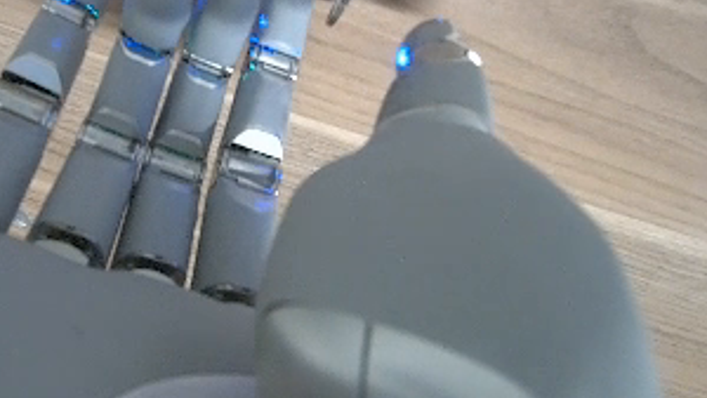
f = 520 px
From the camera's viewpoint, the farther of the spot at (609, 62) and the spot at (152, 196) is the spot at (609, 62).
Seen from the camera, the spot at (677, 206) lies at a depth of 228 mm.
Relative to the camera, the spot at (696, 267) sits at a depth of 256 mm.
Relative to the camera, the spot at (533, 62) sits at a depth of 181 mm.
The camera depth at the spot at (578, 31) is 172 mm.
From the spot at (533, 62) to the spot at (609, 62) it is 21 mm.
